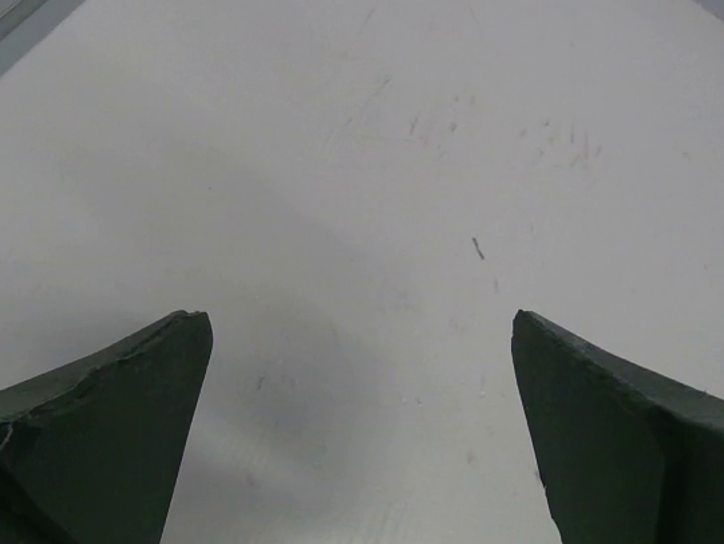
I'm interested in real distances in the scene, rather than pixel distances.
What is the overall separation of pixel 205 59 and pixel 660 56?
343 mm

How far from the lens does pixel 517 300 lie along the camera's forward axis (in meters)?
0.271

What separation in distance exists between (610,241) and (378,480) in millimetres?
198

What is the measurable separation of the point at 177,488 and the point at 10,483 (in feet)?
0.438

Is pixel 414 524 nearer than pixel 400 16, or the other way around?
pixel 414 524

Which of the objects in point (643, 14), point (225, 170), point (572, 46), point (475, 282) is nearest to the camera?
point (225, 170)

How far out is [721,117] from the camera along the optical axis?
0.397 meters

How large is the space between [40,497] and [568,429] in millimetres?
96

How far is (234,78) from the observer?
261mm

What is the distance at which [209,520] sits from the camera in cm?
19.1

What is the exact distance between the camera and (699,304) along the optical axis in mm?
316

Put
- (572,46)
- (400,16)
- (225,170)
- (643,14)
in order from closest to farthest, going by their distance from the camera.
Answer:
(225,170), (400,16), (572,46), (643,14)

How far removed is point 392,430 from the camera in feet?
0.739

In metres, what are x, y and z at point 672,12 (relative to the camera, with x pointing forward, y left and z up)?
(0.429, -0.258, 0.215)

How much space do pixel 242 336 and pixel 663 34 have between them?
41.0cm

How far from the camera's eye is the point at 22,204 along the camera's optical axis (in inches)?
8.13

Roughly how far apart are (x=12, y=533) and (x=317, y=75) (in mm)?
253

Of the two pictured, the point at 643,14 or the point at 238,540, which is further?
the point at 643,14

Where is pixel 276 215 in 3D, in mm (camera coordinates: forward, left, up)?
(242, 40, 26)

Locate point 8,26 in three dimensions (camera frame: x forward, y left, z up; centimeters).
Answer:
(23.8, 16.5, 11.5)

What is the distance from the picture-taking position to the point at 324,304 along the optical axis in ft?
0.771

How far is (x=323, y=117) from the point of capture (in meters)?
0.271

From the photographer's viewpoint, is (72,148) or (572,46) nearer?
(72,148)
